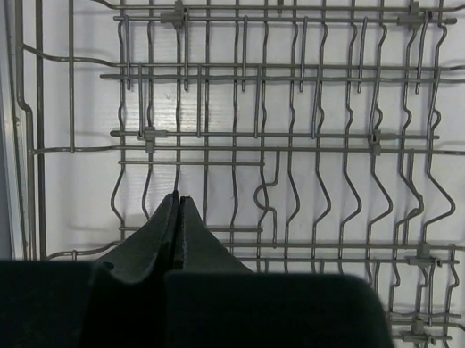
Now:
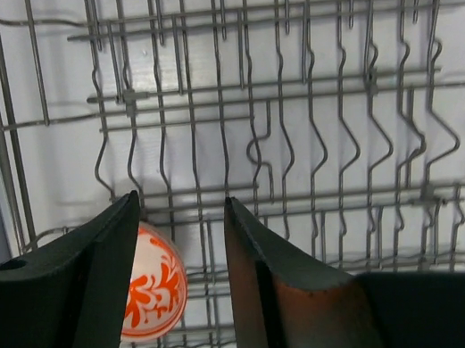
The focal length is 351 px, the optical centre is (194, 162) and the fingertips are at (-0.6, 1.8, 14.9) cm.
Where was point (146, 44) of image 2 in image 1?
[171, 88]
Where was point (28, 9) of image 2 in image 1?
[70, 47]
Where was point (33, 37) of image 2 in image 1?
[71, 73]
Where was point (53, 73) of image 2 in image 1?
[83, 105]
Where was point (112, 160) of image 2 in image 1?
[126, 191]
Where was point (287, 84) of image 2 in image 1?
[297, 137]
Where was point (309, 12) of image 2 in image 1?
[322, 74]
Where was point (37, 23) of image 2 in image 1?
[76, 60]
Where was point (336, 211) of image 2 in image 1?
[334, 262]
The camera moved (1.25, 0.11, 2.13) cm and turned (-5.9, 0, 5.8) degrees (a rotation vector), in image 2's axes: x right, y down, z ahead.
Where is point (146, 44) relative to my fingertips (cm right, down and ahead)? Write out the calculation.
Match in image 1: (171, 88)
Lens distortion: small
Corrected for the turn = (171, 88) rotated by (5.9, 0, -5.8) degrees = (161, 52)
Parallax in x = 161 - 146 = 15 px
Pixels from centre = 161 - 194 = -33 px
Depth = (focal length * move right - pixels from centre * move ahead) / parallax = (351 * 1.25 - (-33) * 2.13) / 15 = (438.75 - (-70.29)) / 15 = 509.04 / 15 = 33.9 cm
Right of the camera = (x - centre x) * depth / focal length = (146 - 194) * 33.9 / 351 = -4.6 cm
Down from the camera = (y - centre y) * depth / focal length = (44 - 162) * 33.9 / 351 = -11.4 cm
From the fingertips = (right, down, depth) - fingertips = (-4.6, -11.4, 33.9) - (-0.6, 1.8, 14.9) = (-4.0, -13.2, 19.0) cm
Between the fingers? no
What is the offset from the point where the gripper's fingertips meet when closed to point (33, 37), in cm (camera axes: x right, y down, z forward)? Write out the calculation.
Match in image 1: (71, 73)
Lens distortion: small
Corrected for the turn = (71, 73) rotated by (5.9, 0, -5.8) degrees = (57, 47)
Parallax in x = 57 - 33 = 24 px
Pixels from centre = 57 - 194 = -137 px
Depth = (focal length * move right - pixels from centre * move ahead) / parallax = (351 * 1.25 - (-137) * 2.13) / 24 = (438.75 - (-291.81)) / 24 = 730.56 / 24 = 30.4 cm
Right of the camera ~ -14.2 cm
Down from the camera ~ -10.9 cm
From the fingertips = (right, down, depth) - fingertips = (-14.2, -10.9, 30.4) - (-0.6, 1.8, 14.9) = (-13.6, -12.7, 15.5) cm
Between the fingers? no
